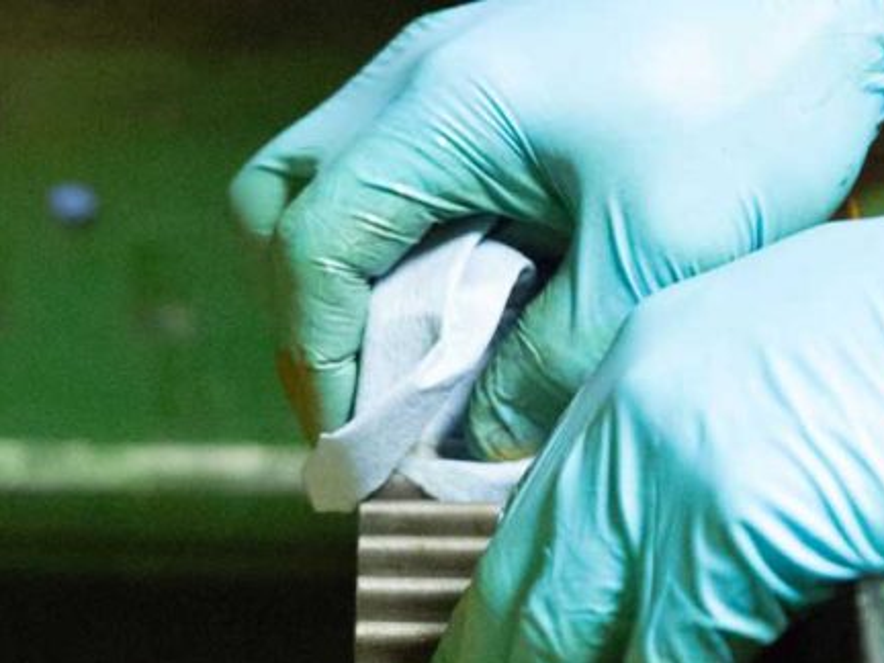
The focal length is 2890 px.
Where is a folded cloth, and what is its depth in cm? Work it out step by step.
Location: (424, 375)
Edges: (352, 510), (485, 219)
Size in the image = sqrt((485 - 352)**2 + (510 - 219)**2) = 320 px
True size ~ 7.6 cm
Distance = focal length * true size / size in the image = 2890 * 7.6 / 320 = 68.6 cm
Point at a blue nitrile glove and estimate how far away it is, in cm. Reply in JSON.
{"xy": [807, 475], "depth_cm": 59.5}
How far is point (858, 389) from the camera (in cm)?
60.5
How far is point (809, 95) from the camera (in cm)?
70.7
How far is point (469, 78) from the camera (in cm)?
71.9
